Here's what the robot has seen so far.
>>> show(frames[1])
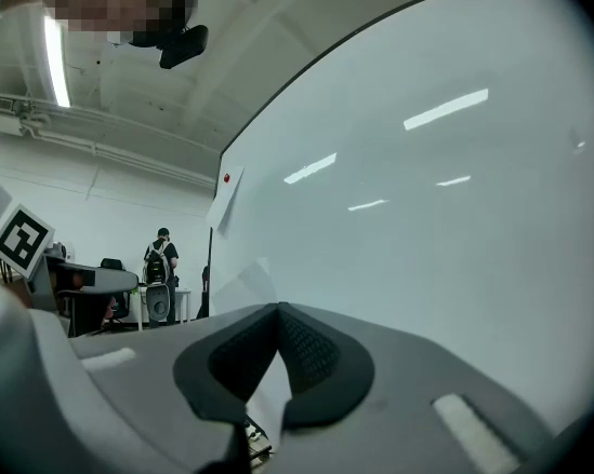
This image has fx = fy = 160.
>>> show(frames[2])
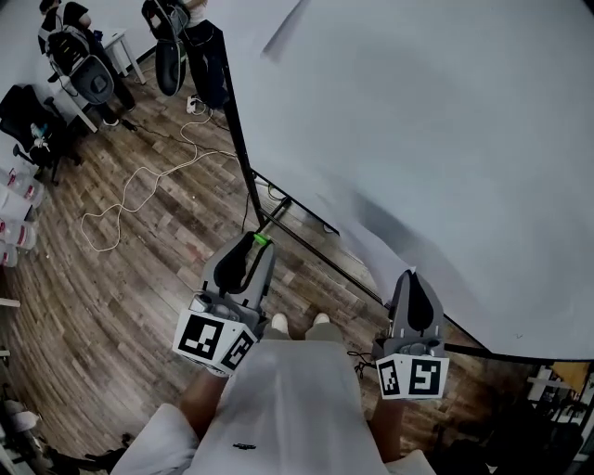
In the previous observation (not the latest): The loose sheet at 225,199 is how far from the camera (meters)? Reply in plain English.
The camera is separated from the loose sheet at 225,199 by 0.46m.
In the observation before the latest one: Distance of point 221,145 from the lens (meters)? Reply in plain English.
The camera sees point 221,145 at a depth of 3.03m.
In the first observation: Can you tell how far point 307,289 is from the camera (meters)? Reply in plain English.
The estimated depth of point 307,289 from the camera is 0.24m.
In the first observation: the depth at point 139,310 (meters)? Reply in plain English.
The distance from the camera to point 139,310 comes out to 1.59m.
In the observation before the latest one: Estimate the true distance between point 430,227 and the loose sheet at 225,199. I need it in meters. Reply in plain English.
Taking depth into account, point 430,227 and the loose sheet at 225,199 are 0.48m apart.
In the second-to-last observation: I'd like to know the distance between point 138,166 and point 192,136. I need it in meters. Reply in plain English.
The distance from point 138,166 to point 192,136 is 1.27m.
